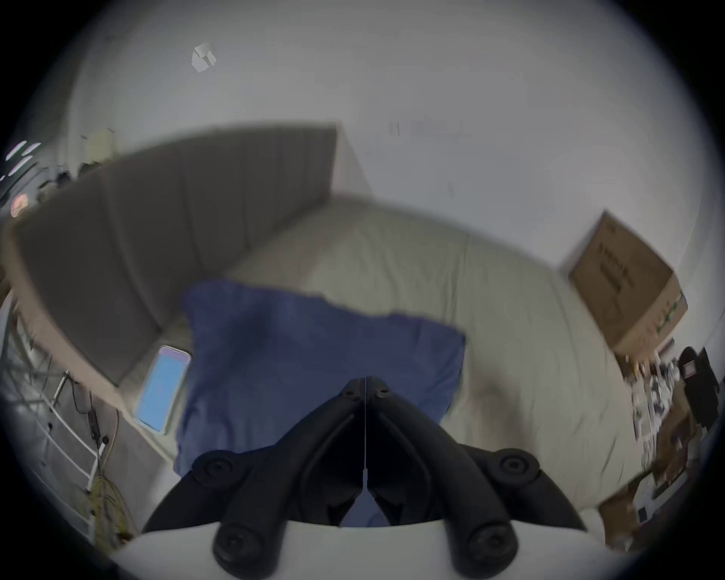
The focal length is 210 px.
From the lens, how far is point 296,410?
244 millimetres

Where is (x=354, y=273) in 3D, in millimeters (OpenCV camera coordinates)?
(-17, -36, 443)

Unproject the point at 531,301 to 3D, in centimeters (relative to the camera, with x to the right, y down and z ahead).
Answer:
(48.9, 2.9, 49.7)

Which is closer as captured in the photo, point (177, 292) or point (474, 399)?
point (474, 399)

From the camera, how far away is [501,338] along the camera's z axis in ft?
1.267

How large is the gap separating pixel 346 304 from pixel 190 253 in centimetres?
35.5

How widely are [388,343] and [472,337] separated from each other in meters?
0.175

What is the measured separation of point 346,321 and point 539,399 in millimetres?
420

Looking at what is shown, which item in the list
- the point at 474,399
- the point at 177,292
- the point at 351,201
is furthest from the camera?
the point at 351,201

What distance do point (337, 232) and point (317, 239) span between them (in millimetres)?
63

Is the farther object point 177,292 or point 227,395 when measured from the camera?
point 177,292

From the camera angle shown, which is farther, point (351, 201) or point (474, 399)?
point (351, 201)

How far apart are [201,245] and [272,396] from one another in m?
0.365

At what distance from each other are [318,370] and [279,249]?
0.959 ft

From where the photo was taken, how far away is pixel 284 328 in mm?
323

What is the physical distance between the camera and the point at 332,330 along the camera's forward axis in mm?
340

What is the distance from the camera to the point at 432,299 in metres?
0.429

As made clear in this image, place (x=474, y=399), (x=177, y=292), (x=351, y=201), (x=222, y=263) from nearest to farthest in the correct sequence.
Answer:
(x=474, y=399)
(x=177, y=292)
(x=222, y=263)
(x=351, y=201)

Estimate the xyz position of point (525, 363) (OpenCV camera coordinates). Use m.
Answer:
(0.343, 0.154, 0.351)

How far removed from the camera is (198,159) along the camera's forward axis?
0.284 meters

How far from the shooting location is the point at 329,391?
273 mm

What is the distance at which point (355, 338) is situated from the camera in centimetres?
33.8

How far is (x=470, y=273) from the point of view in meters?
0.517
